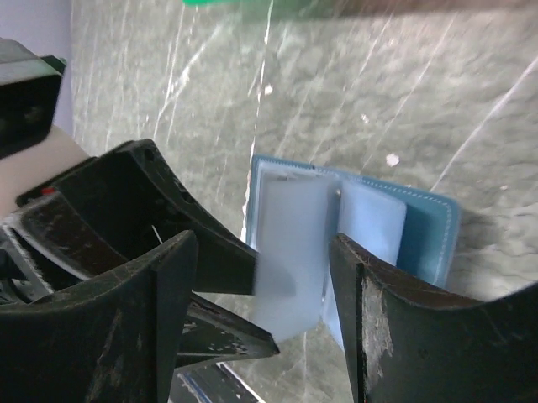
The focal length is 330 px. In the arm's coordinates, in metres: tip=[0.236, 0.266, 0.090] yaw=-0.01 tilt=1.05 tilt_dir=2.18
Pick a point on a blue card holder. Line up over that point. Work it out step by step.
Blue card holder: pixel (408, 226)
Spot straight below the gripper: (353, 219)
Error right in the image ≈ 0.030 m
Error up in the image ≈ -0.001 m
Image right, in the arm's axes = (cos(yaw), sin(yaw)) = (cos(-0.01), sin(-0.01)) = (1.000, -0.010)
Image up, in the arm's axes = (-sin(yaw), cos(yaw)) = (0.010, 1.000)
Move = error right * image right + error up * image up = 0.030 * (1.000, -0.010) + (-0.001) * (0.010, 1.000) = (0.030, -0.001) m
Target = tip + move = (0.236, 0.266) + (0.030, -0.001) = (0.266, 0.265) m
Length of the move = sqrt(0.030^2 + (-0.001)^2) = 0.030 m
Already lined up (within 0.02 m)? 0.030 >= 0.02, so no
